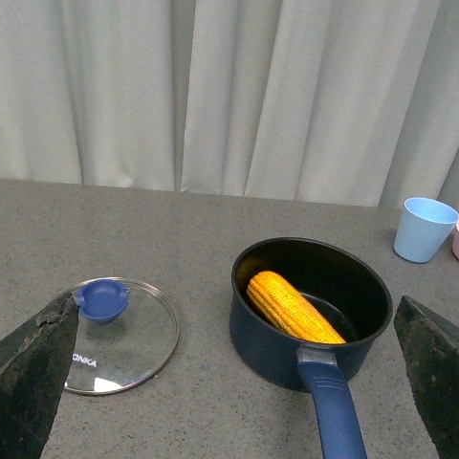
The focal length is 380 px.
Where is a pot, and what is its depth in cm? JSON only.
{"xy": [344, 289], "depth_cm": 46.0}
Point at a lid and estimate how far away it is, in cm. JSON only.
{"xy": [123, 346], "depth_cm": 42.0}
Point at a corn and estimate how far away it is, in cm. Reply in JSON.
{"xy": [276, 298], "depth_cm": 42.3}
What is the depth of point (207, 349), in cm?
43.0
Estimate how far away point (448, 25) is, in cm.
59.1
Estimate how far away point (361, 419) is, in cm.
36.8
